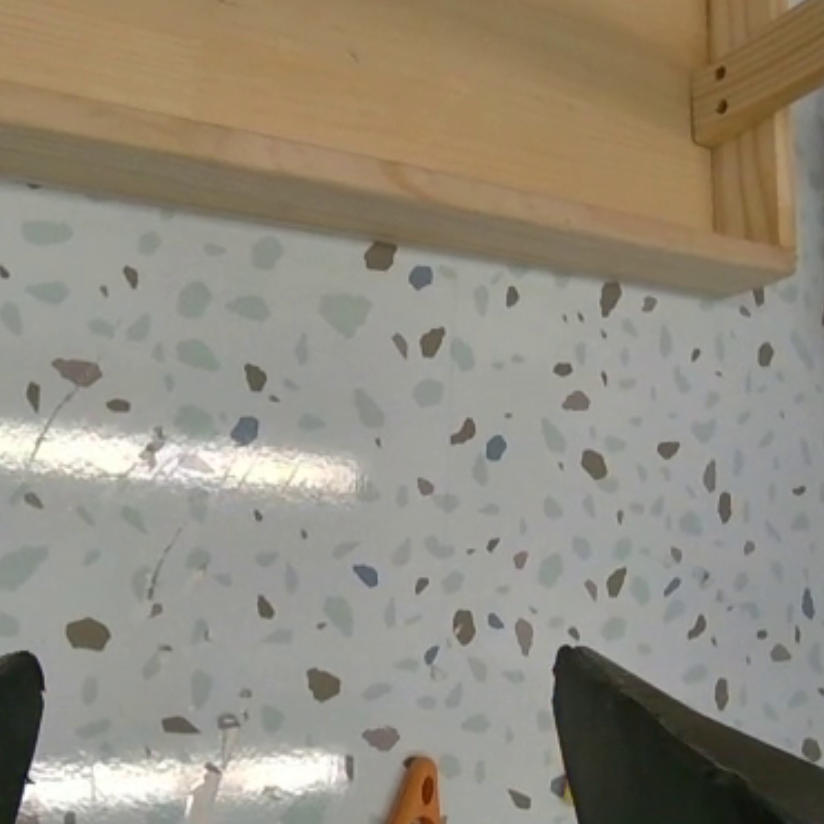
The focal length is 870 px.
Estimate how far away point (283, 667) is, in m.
0.415
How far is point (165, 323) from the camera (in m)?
0.396
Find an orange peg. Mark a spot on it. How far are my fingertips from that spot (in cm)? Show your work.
Where the fingertips would meet: pixel (299, 663), depth ≈ 14.8 cm
Orange peg: pixel (412, 816), depth ≈ 42.7 cm
Forward = object depth - fingertip depth = 42.7 - 14.8 = 27.9 cm
Right of the fingertips ≈ 4.0 cm
Down from the fingertips ≈ 12.2 cm
Straight-line distance = √(forward² + right² + down²) = √(27.9² + 4.0² + 12.2²) = 30.7 cm
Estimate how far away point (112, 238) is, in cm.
38.6
